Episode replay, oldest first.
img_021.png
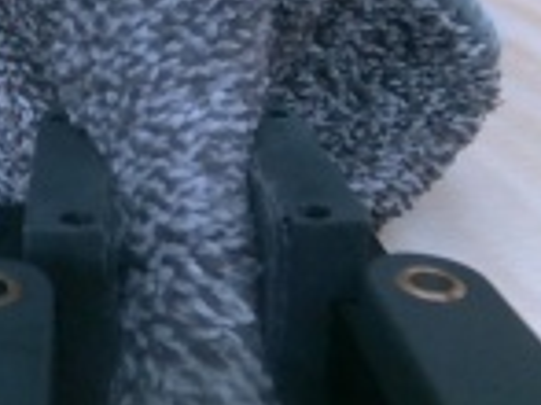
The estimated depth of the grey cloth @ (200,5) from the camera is 0.085 m.
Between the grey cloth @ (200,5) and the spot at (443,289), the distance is 0.037 m.
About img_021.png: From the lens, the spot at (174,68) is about 0.084 m away.
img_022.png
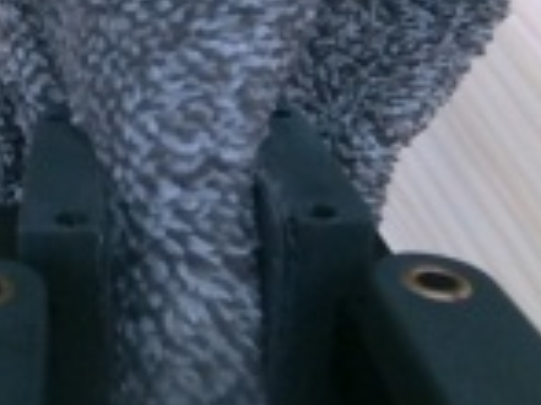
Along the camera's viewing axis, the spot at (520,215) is 0.223 m out.
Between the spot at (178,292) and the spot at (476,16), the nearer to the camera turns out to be the spot at (178,292).
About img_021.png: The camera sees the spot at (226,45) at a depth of 0.086 m.
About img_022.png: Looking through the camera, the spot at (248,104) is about 0.076 m away.
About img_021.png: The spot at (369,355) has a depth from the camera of 0.071 m.
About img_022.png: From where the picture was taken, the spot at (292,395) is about 0.076 m away.
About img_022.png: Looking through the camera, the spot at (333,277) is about 0.074 m away.
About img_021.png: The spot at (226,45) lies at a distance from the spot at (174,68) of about 0.006 m.
